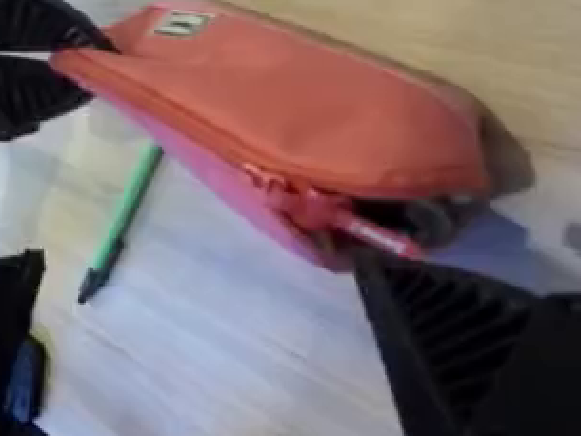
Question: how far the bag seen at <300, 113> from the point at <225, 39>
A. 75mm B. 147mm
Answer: A

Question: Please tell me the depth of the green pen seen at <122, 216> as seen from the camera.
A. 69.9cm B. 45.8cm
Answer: B

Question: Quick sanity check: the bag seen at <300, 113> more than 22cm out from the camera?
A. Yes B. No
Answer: A

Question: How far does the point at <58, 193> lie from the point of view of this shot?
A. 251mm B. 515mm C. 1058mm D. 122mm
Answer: B

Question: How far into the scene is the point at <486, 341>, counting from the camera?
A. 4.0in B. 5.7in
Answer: B

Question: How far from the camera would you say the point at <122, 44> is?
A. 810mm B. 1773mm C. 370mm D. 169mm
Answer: C

